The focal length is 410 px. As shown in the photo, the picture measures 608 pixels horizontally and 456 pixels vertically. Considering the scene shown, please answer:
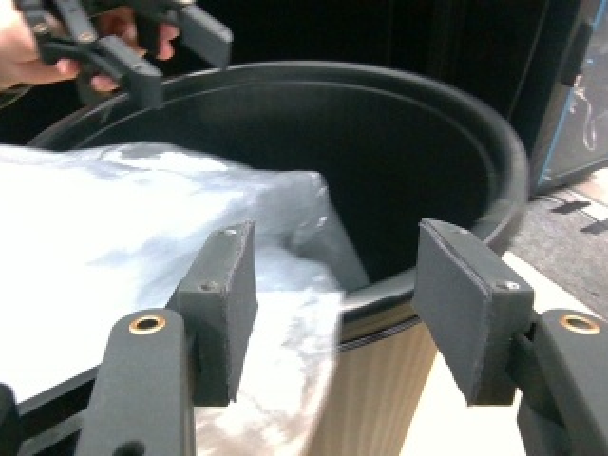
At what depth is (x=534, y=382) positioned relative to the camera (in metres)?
0.067

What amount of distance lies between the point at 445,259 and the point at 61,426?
0.239ft

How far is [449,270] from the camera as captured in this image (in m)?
0.083

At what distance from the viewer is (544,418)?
0.065m

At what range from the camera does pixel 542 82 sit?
1315mm

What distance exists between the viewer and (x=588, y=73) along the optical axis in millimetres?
1412

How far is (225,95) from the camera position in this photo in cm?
30.5

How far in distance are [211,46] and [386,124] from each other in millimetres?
125

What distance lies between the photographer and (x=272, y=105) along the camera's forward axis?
0.310 m

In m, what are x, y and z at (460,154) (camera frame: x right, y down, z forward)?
(0.088, -0.041, 0.231)

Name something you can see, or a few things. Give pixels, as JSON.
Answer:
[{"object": "bag", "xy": [44, 247]}]

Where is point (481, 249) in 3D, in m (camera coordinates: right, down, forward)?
(0.036, 0.004, 0.083)

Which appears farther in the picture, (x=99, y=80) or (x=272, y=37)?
(x=272, y=37)

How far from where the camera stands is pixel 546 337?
64 millimetres

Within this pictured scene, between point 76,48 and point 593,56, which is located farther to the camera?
point 593,56

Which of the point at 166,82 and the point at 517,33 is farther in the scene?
the point at 517,33

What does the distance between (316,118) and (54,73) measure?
0.205m

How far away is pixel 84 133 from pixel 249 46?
3.626 ft
